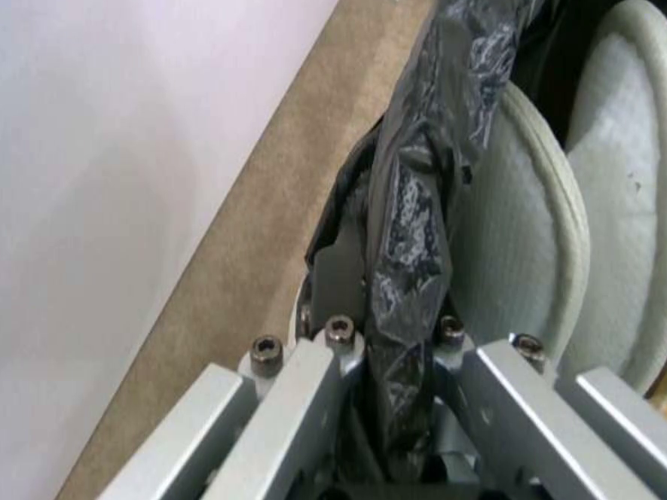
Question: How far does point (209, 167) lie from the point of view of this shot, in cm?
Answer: approximately 53.7 cm

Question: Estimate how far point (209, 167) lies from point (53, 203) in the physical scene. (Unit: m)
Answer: approximately 0.252 m

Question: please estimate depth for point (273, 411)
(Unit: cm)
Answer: approximately 8.0 cm

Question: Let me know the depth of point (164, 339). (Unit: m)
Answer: approximately 0.527 m

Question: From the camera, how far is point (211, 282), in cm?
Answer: approximately 57.2 cm

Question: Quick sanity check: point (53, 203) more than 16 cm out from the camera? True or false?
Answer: true

